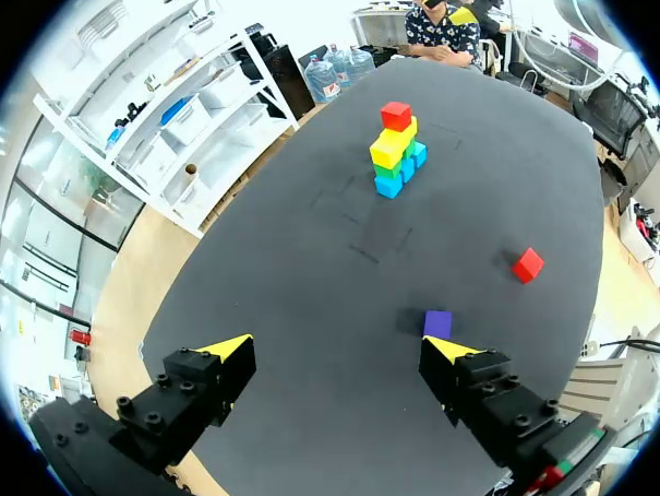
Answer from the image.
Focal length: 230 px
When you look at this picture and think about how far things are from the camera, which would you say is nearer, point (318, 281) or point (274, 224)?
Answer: point (318, 281)
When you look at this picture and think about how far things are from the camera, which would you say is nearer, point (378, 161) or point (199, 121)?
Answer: point (378, 161)
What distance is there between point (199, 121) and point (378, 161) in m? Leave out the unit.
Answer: 1.343
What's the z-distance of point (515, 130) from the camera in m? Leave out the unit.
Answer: 0.315
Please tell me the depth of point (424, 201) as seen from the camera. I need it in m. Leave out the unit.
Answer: 0.316
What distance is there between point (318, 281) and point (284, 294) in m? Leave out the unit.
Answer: 0.055
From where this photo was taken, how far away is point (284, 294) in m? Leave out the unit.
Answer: 0.325
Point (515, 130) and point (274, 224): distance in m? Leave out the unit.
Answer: 0.530
